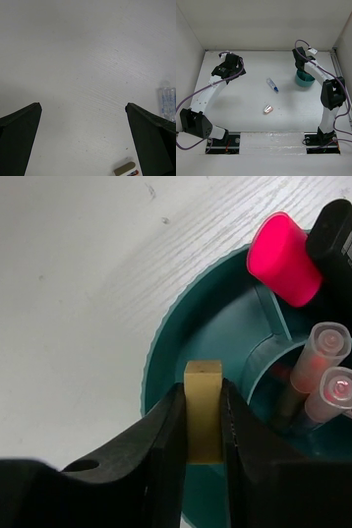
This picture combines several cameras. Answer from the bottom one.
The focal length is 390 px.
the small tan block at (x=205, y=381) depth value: 13.2 centimetres
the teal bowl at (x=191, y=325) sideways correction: left 1.0 centimetres
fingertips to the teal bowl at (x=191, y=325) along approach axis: 6.3 centimetres
